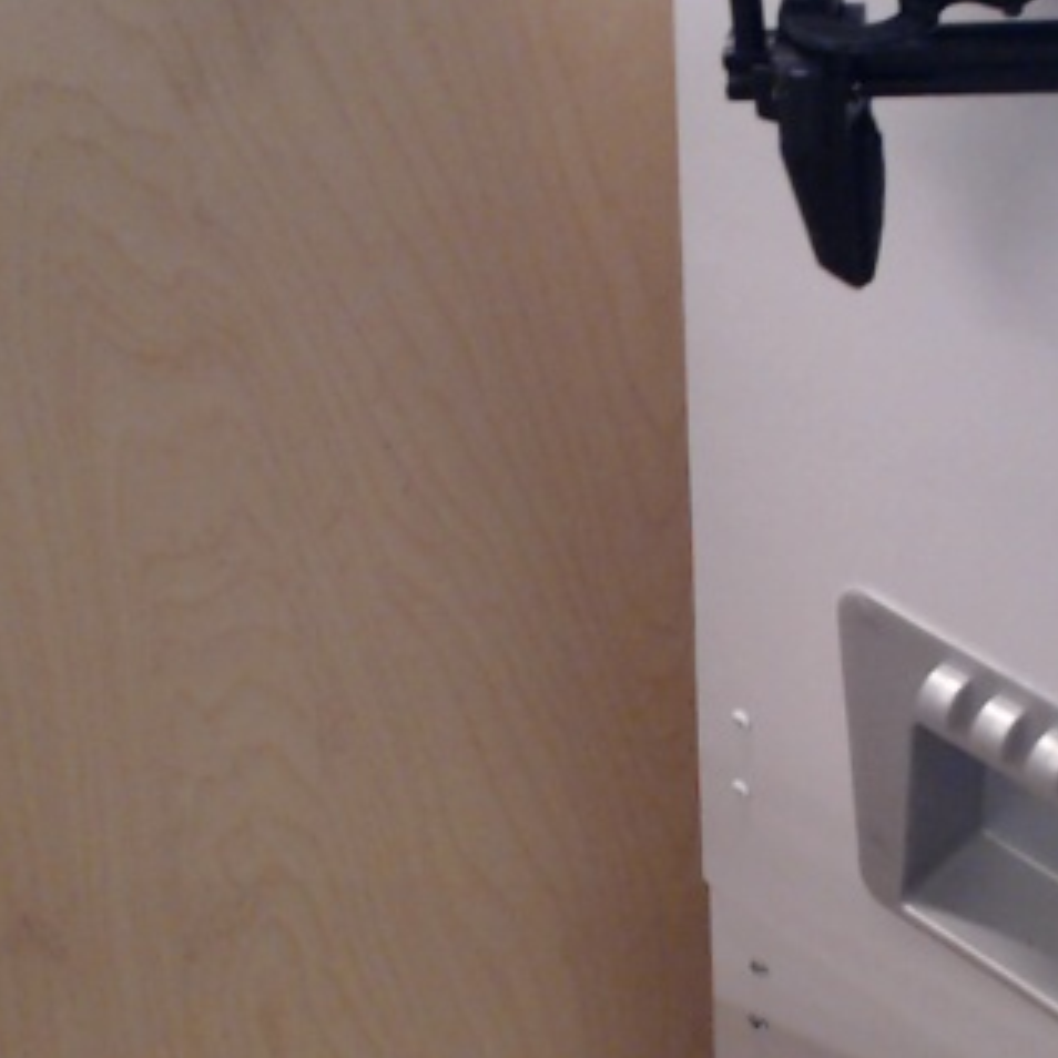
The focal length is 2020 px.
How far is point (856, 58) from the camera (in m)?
0.379
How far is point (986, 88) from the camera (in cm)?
38.0
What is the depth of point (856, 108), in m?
0.388
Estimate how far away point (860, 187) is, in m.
0.397
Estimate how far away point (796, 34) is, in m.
0.377
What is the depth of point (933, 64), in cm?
37.8
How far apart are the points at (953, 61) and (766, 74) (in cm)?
3.5
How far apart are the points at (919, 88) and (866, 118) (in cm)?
2.3
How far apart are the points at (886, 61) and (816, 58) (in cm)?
1.5
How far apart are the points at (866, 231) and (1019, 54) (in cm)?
5.0
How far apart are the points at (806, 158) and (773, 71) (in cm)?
1.8
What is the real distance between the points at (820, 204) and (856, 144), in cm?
1.3
